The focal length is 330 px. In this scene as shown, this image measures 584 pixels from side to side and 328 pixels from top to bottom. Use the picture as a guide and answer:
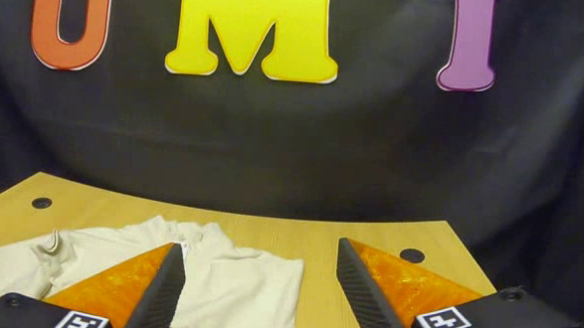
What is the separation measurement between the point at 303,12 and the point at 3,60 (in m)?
0.854

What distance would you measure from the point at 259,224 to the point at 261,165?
15.3 centimetres

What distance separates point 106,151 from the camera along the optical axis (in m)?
0.694

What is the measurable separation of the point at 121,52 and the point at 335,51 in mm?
473

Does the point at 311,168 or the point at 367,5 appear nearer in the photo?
the point at 367,5

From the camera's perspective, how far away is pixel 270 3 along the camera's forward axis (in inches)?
21.78

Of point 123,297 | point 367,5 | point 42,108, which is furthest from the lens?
point 42,108

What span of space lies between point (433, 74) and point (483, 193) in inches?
15.06

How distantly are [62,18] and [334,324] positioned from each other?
92.6 centimetres

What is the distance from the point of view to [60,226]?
0.551 meters

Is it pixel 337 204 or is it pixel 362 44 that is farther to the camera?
pixel 337 204

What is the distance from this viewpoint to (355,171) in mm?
701

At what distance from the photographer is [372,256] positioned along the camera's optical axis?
0.139 metres

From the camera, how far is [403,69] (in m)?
0.598

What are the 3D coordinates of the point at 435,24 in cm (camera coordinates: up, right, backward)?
(31.0, 30.9, -55.5)

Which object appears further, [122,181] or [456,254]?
[122,181]

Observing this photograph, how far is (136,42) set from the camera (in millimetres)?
588

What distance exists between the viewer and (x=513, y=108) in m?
0.624

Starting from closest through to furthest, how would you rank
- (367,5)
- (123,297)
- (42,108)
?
(123,297), (367,5), (42,108)

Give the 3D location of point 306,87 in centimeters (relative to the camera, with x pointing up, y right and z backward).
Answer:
(17.2, 3.2, -62.3)

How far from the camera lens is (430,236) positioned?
2.280ft

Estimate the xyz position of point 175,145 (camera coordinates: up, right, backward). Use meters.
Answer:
(0.041, -0.262, -0.685)

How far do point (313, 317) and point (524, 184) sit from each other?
26.43 inches
